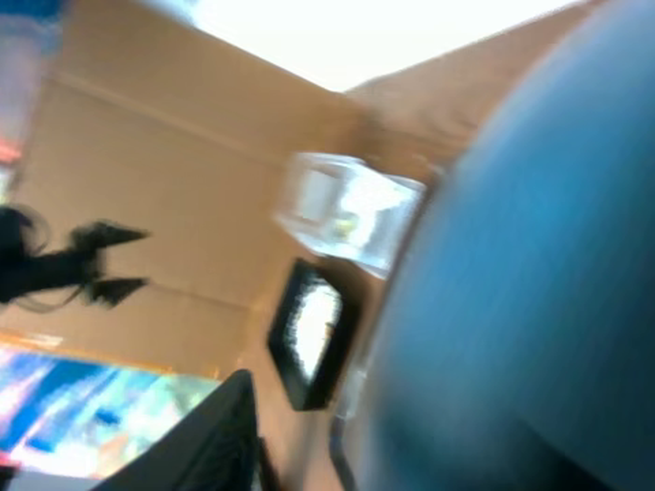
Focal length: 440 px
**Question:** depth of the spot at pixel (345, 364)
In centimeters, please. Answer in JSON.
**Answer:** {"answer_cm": 61.5}

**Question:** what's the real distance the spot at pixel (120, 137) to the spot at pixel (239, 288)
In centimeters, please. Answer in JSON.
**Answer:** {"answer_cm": 46.1}

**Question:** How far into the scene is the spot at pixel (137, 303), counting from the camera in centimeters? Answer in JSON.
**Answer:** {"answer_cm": 112.9}

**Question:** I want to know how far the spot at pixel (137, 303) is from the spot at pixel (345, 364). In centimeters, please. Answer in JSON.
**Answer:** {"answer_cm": 72.1}

